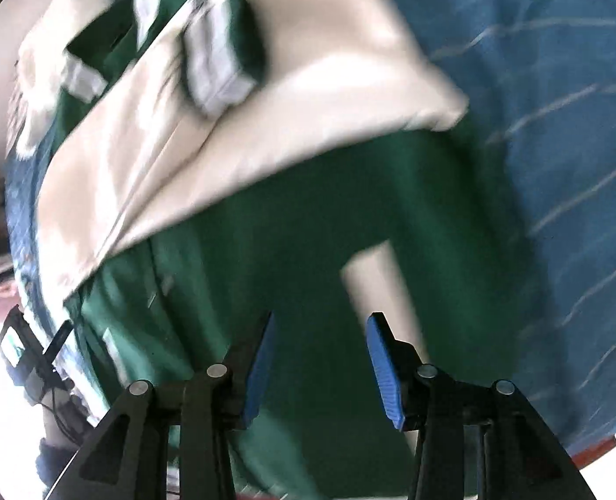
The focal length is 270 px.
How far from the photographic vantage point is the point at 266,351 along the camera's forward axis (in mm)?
101

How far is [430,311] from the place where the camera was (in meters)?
0.139

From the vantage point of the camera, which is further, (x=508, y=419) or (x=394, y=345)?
(x=394, y=345)

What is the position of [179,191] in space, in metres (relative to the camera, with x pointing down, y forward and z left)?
(-0.041, 0.172, 0.091)

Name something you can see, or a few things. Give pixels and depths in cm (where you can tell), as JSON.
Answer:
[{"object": "blue striped bedspread", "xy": [586, 172]}, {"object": "cream strip", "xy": [380, 286], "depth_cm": 14.5}, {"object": "green varsity jacket", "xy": [306, 224], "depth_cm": 15.2}]

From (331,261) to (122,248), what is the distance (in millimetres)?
184

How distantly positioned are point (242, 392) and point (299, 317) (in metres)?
0.090

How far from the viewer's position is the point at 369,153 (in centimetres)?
13.6

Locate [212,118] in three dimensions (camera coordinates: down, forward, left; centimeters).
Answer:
(-8.6, 15.6, 6.4)

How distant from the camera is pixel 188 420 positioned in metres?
0.056

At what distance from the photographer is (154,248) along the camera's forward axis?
7.48 inches

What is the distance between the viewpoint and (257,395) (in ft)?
0.266

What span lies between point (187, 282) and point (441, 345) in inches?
6.87

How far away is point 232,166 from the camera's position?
0.157 metres

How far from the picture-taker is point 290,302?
16.0 centimetres

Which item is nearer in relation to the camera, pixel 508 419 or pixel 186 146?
pixel 508 419

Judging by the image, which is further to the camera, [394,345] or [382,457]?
[382,457]

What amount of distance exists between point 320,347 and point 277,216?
8.3 cm
